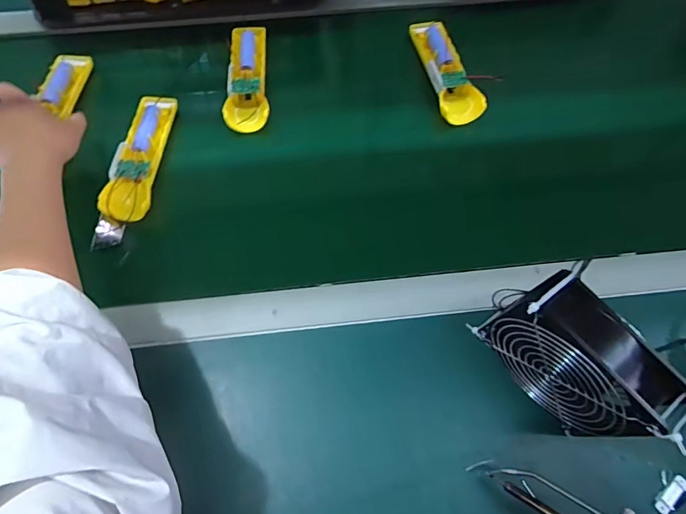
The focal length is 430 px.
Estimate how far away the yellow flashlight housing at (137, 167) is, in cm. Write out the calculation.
Edge pixels: (159, 97), (117, 222)
Actual span ≈ 15.1 cm
Span in the image = √((159 - 117)² + (222 - 97)²) = 132 px
Depth = focal length × actual span / span in the image = 430 × 15.1 / 132 = 49.2 cm
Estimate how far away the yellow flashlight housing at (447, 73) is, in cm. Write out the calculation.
Edge pixels: (430, 21), (470, 123)
Actual span ≈ 14.0 cm
Span in the image = √((470 - 430)² + (123 - 21)²) = 110 px
Depth = focal length × actual span / span in the image = 430 × 14.0 / 110 = 54.7 cm
